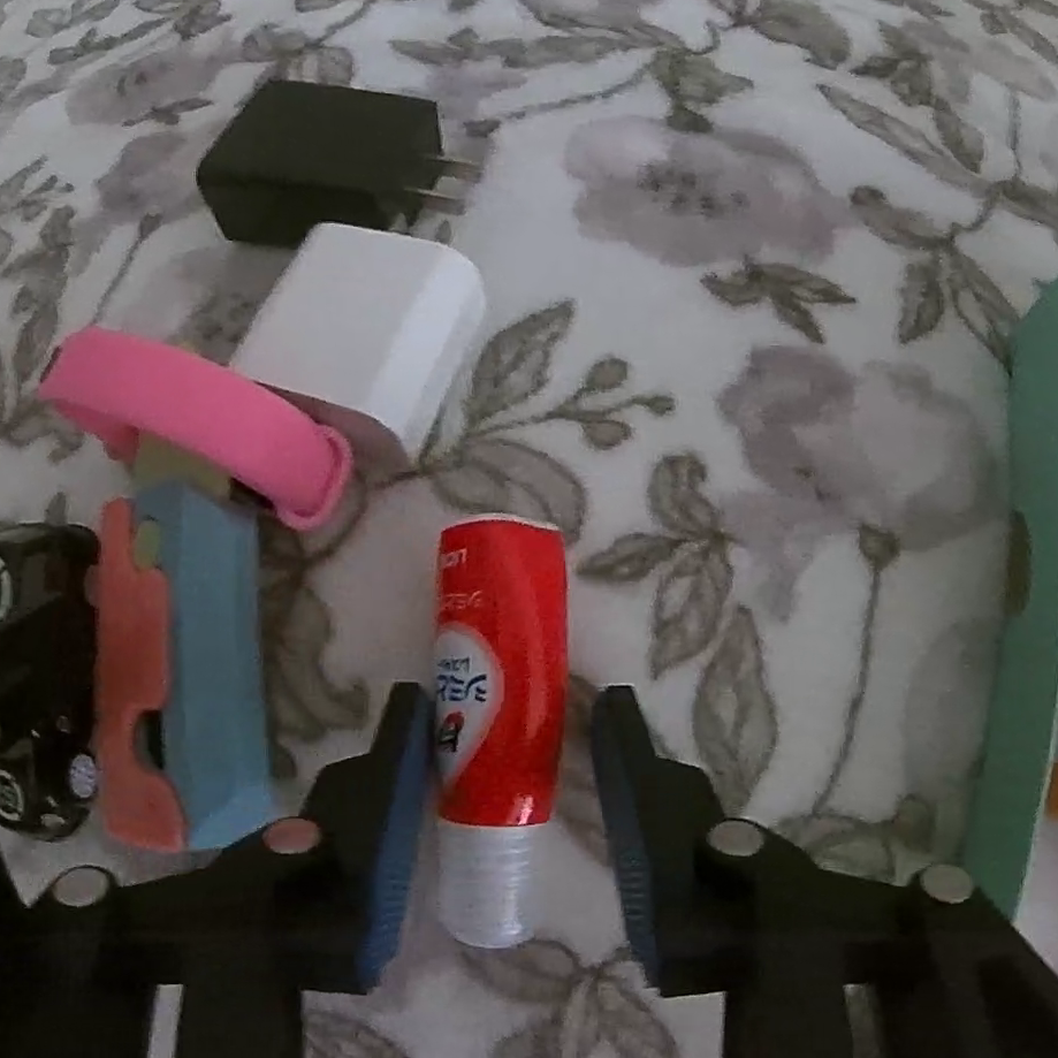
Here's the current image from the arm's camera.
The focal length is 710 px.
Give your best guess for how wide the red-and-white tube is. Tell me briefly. Somewhere near 2.1 cm.
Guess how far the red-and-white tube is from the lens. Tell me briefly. 11.2 cm or so.
